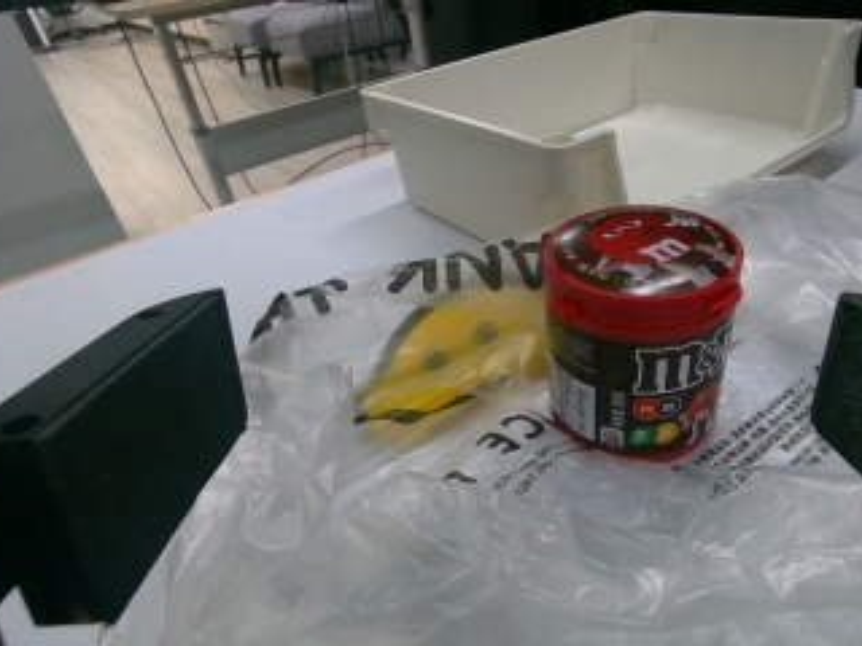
true length of the candy jar = 9.0 centimeters
measured depth of the candy jar = 17.6 centimeters
breadth of the candy jar = 5.8 centimeters
